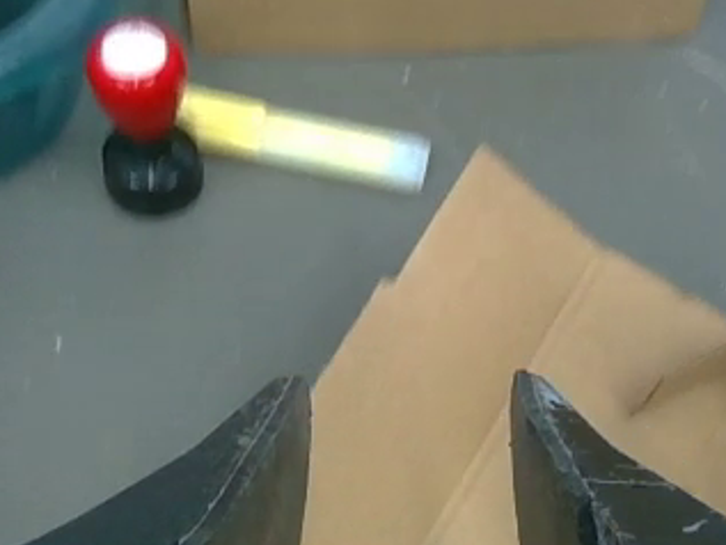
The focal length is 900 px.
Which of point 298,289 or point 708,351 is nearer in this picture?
point 708,351

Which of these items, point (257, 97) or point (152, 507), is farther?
point (257, 97)

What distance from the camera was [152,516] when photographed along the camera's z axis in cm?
8.9

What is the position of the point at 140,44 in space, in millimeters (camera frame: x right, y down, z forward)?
(-80, -82, 327)

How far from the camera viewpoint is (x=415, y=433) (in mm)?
305

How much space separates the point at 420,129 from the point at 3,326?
0.199m

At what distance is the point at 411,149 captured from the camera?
0.393 m

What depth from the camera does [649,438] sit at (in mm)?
309

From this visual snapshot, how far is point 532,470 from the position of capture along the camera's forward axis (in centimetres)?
12.1

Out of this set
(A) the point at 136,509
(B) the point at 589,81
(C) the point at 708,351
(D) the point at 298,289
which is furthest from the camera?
(B) the point at 589,81

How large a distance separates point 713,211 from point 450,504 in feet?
0.633

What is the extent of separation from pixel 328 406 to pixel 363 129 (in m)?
0.160

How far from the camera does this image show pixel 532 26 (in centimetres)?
44.3

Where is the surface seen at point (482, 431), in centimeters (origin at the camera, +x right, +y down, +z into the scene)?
(4.2, 5.6, 31.3)

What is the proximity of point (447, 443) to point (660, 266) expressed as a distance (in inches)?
5.41

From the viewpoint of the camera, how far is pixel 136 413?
32.9 centimetres

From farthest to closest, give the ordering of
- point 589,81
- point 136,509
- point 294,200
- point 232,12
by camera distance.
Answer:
point 589,81
point 232,12
point 294,200
point 136,509

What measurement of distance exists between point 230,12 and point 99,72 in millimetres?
110

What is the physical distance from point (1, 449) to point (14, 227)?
9.8 cm

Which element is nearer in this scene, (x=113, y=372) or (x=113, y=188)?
(x=113, y=372)

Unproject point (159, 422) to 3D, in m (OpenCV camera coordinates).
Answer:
(-0.074, 0.055, 0.328)

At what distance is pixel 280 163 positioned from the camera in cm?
39.7

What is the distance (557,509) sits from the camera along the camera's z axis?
3.90 inches
